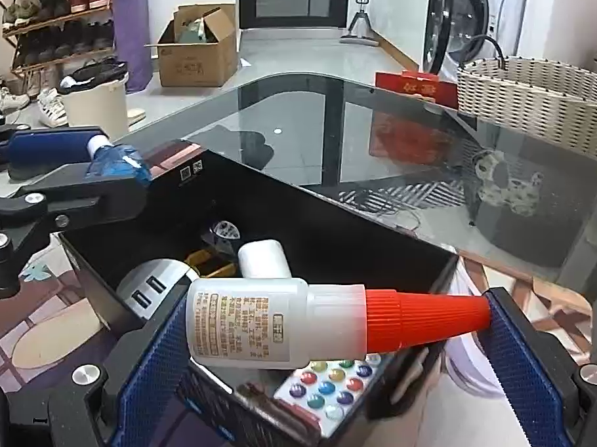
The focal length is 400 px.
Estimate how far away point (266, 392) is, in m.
0.187
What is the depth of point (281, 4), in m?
2.605
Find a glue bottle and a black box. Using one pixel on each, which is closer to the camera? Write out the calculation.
Glue bottle: at (279, 324), depth: about 9.9 cm
Black box: at (329, 244), depth: about 23.1 cm
Depths: 9.9 < 23.1
Answer: glue bottle
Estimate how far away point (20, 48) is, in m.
1.572
